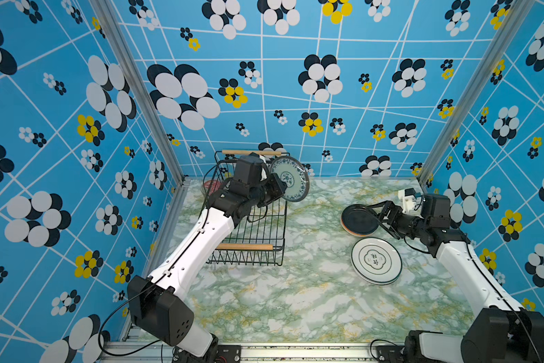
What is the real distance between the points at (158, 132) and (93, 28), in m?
0.38
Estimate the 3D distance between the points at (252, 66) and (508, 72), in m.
0.81
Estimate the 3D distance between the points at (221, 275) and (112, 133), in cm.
58.8
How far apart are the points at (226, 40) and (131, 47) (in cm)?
31.5
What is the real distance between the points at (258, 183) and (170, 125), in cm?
65.7
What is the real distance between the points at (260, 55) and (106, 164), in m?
0.60
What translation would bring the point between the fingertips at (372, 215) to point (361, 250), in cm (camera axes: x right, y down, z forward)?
-0.2, 14.0, 12.1
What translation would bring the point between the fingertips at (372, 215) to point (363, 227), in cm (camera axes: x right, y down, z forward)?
2.4, 6.0, 18.2
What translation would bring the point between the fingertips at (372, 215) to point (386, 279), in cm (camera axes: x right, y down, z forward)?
5.9, 22.1, 3.6
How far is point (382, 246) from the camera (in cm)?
95.6
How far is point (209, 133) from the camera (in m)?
1.08
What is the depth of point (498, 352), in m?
0.41
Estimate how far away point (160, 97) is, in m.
0.95
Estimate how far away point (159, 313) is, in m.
0.41
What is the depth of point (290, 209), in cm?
110.8
